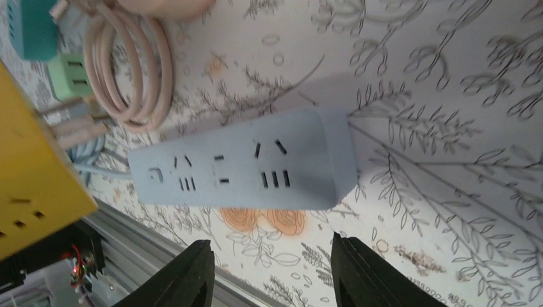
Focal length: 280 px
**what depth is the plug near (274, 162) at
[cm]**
Estimated at 12.5 cm.

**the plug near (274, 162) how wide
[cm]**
Probably around 4.3 cm.

